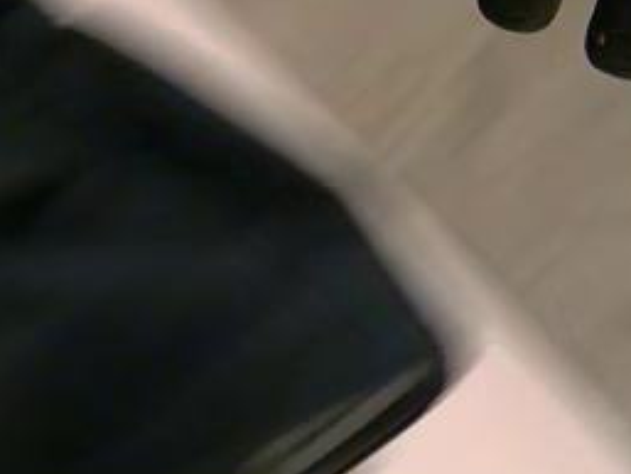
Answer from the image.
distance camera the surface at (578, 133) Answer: 65.4 cm.
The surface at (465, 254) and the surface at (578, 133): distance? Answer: 11.2 cm.
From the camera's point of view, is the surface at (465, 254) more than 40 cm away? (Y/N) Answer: Y.
